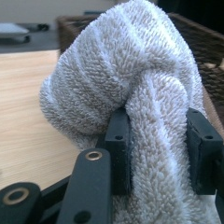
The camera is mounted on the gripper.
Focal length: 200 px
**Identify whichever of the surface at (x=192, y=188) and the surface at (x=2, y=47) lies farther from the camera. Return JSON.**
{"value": "surface at (x=2, y=47)"}

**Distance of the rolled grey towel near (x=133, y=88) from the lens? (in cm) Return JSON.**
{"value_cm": 9.1}

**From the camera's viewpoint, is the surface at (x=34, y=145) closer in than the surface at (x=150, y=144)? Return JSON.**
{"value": false}

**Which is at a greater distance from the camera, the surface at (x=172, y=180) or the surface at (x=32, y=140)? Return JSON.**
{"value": "surface at (x=32, y=140)"}

